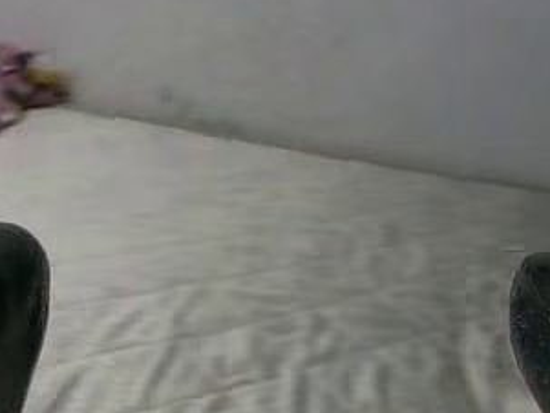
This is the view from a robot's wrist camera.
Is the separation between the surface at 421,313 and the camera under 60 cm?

No.

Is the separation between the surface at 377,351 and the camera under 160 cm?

Yes.

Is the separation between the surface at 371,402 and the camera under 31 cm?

No.

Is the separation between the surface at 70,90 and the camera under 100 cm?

No.

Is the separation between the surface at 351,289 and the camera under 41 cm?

No.

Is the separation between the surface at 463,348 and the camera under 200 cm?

Yes.

